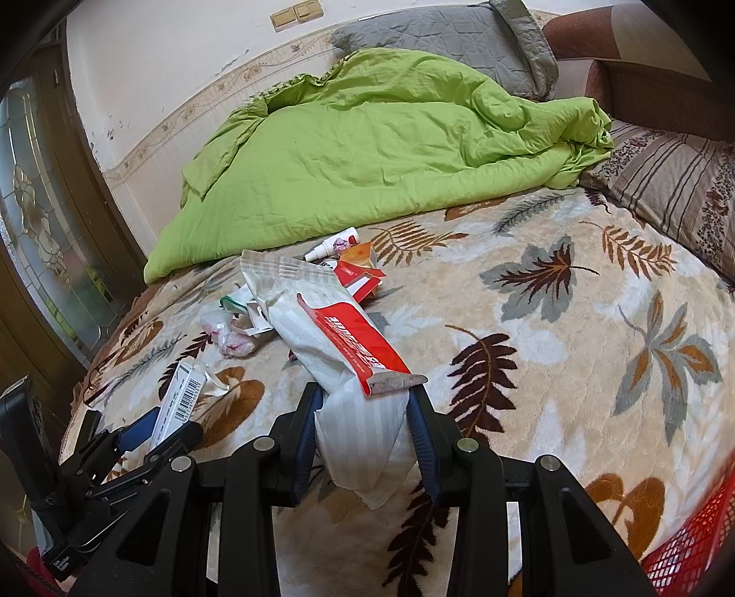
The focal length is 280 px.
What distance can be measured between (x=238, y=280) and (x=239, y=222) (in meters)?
0.175

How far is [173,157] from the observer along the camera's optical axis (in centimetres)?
80.5

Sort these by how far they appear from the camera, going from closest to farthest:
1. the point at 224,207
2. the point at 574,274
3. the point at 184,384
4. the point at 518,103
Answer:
the point at 184,384 → the point at 574,274 → the point at 518,103 → the point at 224,207

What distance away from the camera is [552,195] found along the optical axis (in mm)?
419

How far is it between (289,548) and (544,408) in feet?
0.693

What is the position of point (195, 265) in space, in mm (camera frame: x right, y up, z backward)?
(-465, 146, -677)

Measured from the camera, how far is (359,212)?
1.672ft

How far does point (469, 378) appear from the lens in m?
0.215

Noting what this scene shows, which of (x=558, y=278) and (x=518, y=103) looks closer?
(x=558, y=278)

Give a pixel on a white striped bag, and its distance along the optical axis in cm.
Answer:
(349,371), 10.3 cm

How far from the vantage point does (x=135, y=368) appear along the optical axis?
0.400m

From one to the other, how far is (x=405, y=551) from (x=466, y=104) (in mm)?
787

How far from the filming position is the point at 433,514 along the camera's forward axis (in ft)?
0.468

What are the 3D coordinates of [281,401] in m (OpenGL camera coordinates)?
(-0.079, -0.081, -0.257)

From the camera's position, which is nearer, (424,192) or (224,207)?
(424,192)

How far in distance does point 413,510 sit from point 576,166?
0.636m

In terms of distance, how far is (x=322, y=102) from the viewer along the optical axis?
65.7 cm

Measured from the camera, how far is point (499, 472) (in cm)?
6.1
